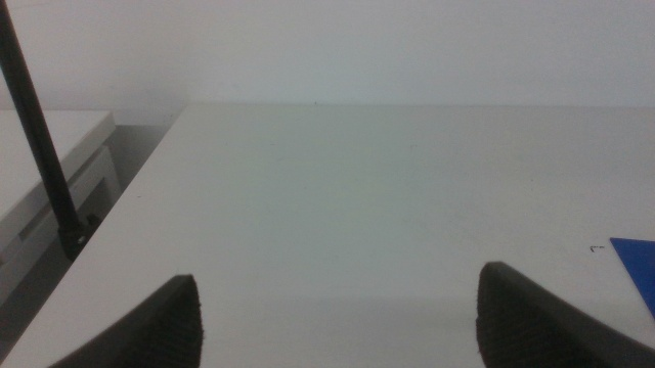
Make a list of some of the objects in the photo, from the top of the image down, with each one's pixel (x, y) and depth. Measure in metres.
1. black metal pole: [12, 62]; 0.402 m
2. white table: [28, 226]; 0.452 m
3. white table: [309, 236]; 0.395 m
4. blue flat sheet: [638, 257]; 0.368 m

